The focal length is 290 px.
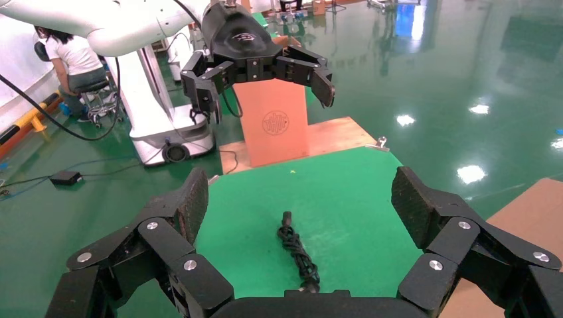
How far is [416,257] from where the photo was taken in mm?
599

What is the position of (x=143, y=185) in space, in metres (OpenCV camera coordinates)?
(-0.984, 0.167, 2.033)

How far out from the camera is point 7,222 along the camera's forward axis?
1.772 m

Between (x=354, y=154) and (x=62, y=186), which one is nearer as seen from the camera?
(x=354, y=154)

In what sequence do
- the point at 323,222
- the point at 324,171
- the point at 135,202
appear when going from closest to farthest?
the point at 323,222
the point at 324,171
the point at 135,202

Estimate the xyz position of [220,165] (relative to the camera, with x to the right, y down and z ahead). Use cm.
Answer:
(-48.1, 2.3, 220.3)

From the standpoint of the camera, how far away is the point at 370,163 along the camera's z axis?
0.890 metres

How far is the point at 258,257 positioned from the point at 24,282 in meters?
1.524

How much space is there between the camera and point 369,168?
86.8 centimetres

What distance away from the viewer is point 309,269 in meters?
0.571

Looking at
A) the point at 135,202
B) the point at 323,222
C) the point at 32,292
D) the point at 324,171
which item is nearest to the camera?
the point at 323,222

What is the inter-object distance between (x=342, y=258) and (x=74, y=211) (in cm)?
191.4

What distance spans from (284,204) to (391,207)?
10.63 inches

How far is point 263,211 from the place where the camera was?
747mm

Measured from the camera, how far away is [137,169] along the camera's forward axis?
2178 mm

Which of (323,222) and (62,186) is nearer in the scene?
(323,222)

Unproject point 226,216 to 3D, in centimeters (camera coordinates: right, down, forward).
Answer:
(-14.4, 13.8, 73.9)

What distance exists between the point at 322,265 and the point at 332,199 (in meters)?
0.210

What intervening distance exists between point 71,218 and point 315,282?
73.30 inches

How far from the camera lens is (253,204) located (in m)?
0.769

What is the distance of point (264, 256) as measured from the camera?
0.628 m

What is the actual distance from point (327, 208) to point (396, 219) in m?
0.166
